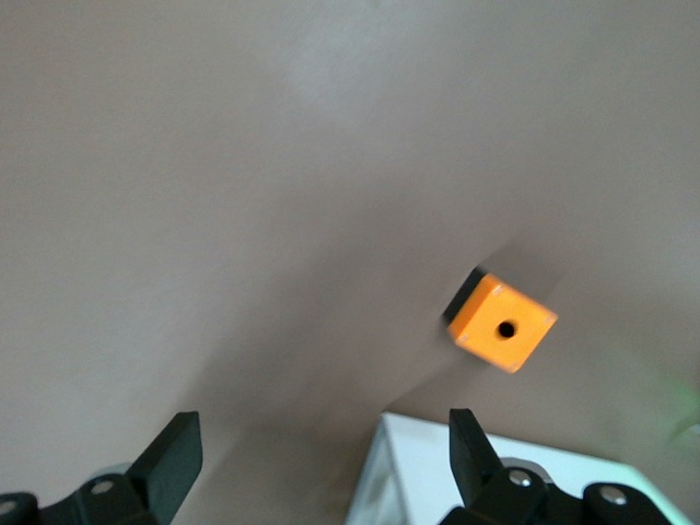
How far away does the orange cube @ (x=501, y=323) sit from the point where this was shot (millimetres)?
roughly 442 millimetres

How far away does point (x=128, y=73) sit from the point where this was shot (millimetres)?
roughly 399 millimetres

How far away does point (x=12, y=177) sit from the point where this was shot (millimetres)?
roughly 421 millimetres

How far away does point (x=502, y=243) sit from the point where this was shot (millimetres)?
roughly 468 millimetres

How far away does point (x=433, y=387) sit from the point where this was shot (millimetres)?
roughly 516 millimetres

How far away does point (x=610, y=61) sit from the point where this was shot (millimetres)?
roughly 418 millimetres

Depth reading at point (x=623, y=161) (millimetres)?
roughly 448 millimetres

